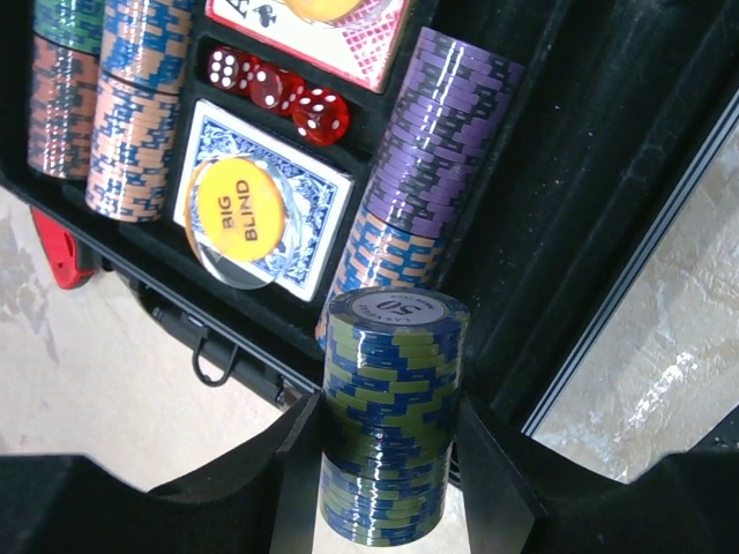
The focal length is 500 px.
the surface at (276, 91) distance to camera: 22.3 centimetres
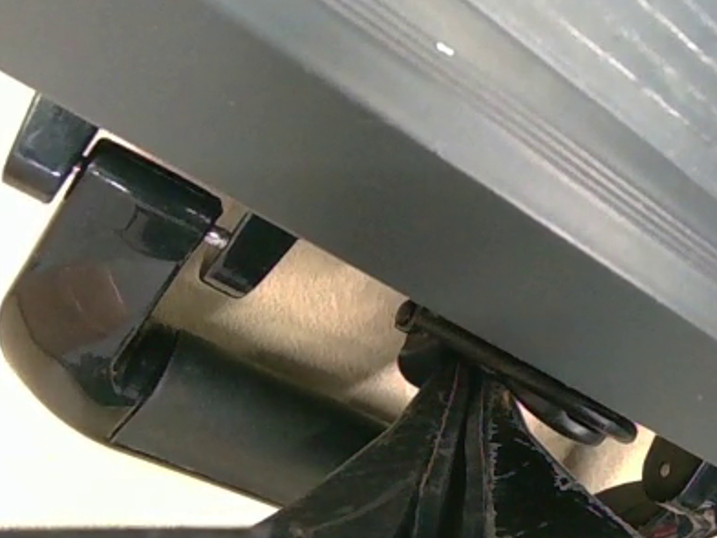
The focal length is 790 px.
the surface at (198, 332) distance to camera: 15.4 centimetres
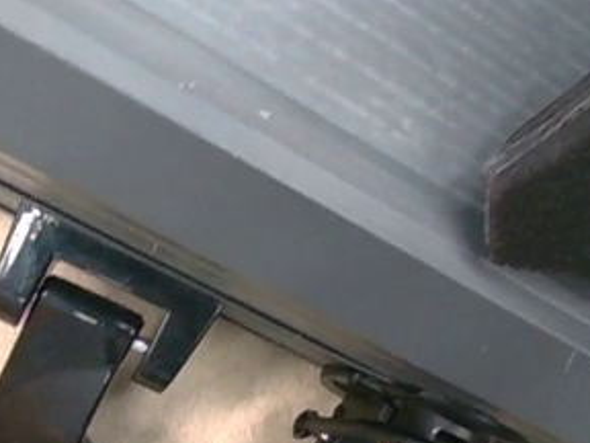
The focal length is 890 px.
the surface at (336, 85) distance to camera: 10.8 centimetres
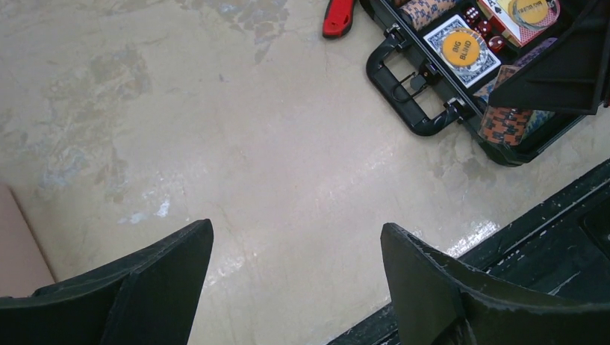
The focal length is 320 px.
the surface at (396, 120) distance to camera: 43.6 centimetres
